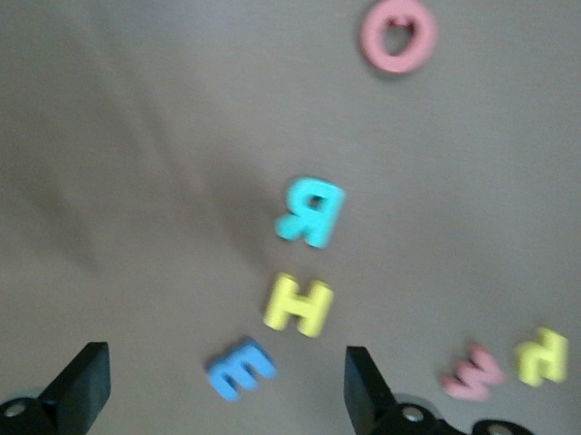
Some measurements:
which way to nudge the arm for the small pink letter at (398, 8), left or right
Right.
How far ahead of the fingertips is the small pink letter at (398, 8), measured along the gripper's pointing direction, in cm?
3.3 centimeters.
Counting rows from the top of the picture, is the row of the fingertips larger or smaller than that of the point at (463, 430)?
Smaller.
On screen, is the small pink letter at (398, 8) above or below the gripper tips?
Above.
